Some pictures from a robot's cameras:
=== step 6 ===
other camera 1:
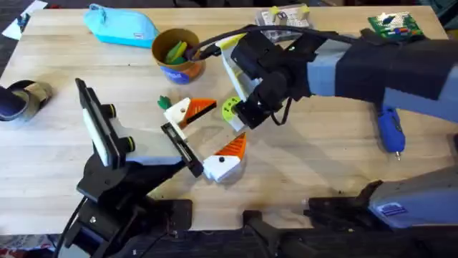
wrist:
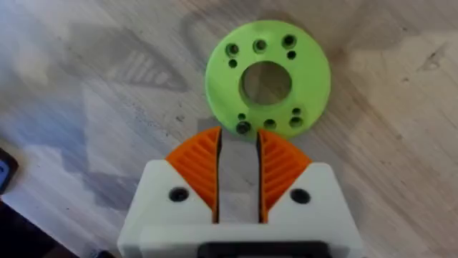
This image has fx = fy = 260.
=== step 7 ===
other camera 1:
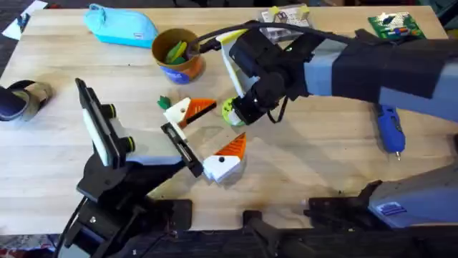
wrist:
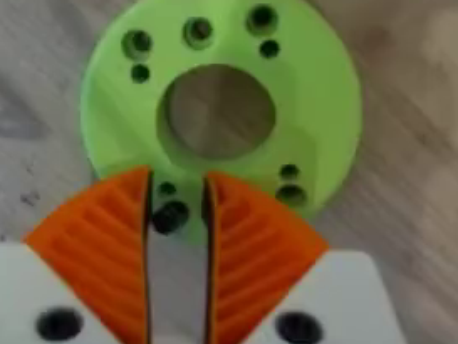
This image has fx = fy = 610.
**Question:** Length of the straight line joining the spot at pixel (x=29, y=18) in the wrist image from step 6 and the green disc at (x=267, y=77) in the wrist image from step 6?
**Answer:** 20.5 centimetres

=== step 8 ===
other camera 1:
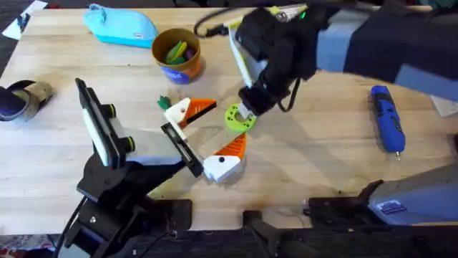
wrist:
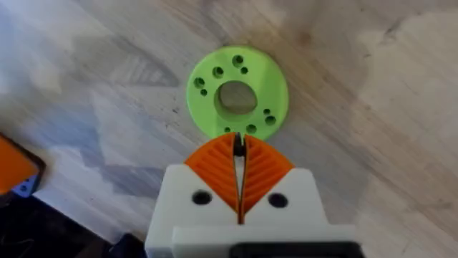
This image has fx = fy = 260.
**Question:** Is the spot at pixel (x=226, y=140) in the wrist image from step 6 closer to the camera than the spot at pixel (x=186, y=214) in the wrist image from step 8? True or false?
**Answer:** false

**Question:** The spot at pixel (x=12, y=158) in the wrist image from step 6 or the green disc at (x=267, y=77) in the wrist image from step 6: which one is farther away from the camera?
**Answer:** the spot at pixel (x=12, y=158) in the wrist image from step 6

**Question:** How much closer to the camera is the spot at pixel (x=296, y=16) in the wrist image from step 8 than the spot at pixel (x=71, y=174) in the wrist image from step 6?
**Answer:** 6.4 centimetres

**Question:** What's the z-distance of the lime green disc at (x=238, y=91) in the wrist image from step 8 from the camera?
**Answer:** 24.0 centimetres

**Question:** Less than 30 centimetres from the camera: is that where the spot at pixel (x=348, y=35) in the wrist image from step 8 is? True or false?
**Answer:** true

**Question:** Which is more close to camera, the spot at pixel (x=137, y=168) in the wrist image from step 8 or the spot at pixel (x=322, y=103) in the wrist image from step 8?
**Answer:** the spot at pixel (x=322, y=103) in the wrist image from step 8

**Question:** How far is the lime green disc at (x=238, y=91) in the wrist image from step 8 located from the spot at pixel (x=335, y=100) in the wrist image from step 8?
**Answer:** 8.7 centimetres

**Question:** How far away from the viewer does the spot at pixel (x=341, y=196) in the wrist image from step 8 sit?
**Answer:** 27.6 centimetres

